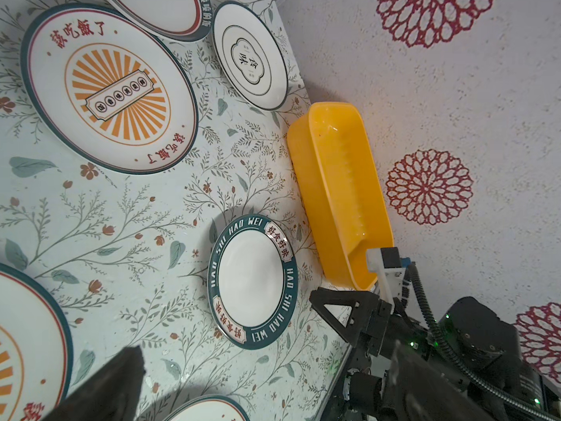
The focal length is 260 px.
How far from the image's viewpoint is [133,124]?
0.991ft

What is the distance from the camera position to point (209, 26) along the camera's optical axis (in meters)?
0.388

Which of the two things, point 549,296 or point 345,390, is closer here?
point 345,390

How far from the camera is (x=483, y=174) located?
1.843 feet

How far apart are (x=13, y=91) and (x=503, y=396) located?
57.0 centimetres

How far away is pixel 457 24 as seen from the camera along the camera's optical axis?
0.495 m

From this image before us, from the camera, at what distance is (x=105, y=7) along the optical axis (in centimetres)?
28.7

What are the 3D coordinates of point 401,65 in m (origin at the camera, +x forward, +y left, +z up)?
(0.565, -0.250, 0.283)

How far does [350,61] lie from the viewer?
61.4 cm

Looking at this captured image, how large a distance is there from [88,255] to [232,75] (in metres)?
0.330

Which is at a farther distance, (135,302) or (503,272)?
(503,272)

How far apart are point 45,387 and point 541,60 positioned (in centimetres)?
76.5

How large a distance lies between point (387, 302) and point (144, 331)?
0.300 m

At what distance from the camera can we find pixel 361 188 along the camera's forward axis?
0.661 meters

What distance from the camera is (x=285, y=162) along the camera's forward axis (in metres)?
0.515

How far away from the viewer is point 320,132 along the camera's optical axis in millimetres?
612

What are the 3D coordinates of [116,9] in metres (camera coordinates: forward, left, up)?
(0.291, 0.189, 0.216)

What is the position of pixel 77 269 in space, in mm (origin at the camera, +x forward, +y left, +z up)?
(245, 197, -53)

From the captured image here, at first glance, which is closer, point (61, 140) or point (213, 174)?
point (61, 140)

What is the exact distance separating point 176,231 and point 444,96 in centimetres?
56.1

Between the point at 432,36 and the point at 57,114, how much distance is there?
24.35 inches

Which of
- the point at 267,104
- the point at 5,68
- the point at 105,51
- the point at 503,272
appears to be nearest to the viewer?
the point at 5,68

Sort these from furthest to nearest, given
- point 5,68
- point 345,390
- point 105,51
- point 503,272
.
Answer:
1. point 503,272
2. point 345,390
3. point 105,51
4. point 5,68
